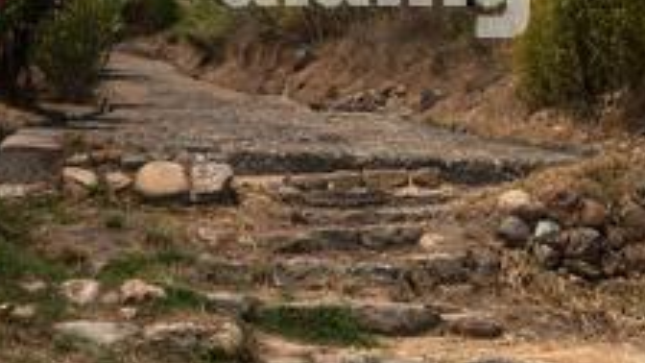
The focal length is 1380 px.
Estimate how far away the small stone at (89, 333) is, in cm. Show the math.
Opposite edges: (54, 327), (133, 335)
Actual span: about 33.2 cm
Span in pixels = sqrt((133 - 54)^2 + (335 - 327)^2) = 79 px
Depth = focal length * actual span / span in pixels = 1380 * 33.2 / 79 = 579.9 cm
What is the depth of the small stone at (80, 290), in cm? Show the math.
Opposite edges: (59, 291), (101, 291)
Actual span: about 19.0 cm
Span in pixels = 101 - 59 = 42 px
Depth = focal length * actual span / span in pixels = 1380 * 19.0 / 42 = 624.3 cm
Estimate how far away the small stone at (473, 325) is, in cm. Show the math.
Opposite edges: (442, 323), (503, 327)
Actual span: about 28.0 cm
Span in pixels = sqrt((503 - 442)^2 + (327 - 323)^2) = 61 px
Depth = focal length * actual span / span in pixels = 1380 * 28.0 / 61 = 633.4 cm
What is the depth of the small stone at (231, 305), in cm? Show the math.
Opposite edges: (204, 295), (256, 308)
Actual span: about 24.4 cm
Span in pixels = sqrt((256 - 204)^2 + (308 - 295)^2) = 54 px
Depth = focal length * actual span / span in pixels = 1380 * 24.4 / 54 = 623.6 cm
